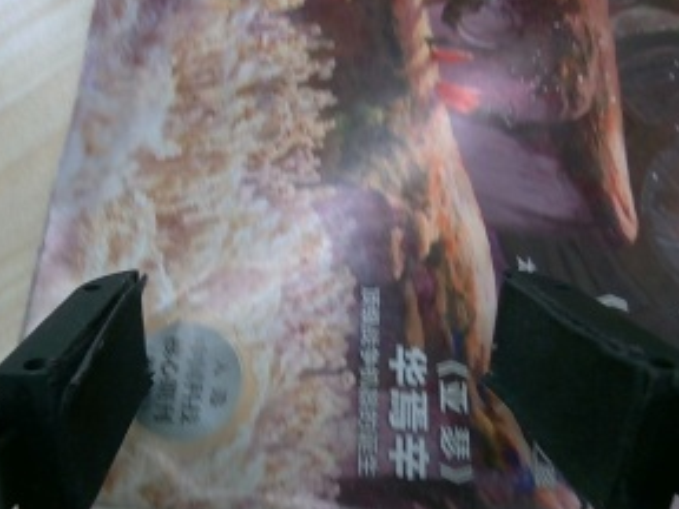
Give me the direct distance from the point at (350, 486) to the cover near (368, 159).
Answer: about 64 mm
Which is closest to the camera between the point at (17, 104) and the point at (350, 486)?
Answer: the point at (350, 486)
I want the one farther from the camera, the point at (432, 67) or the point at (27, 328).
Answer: the point at (432, 67)
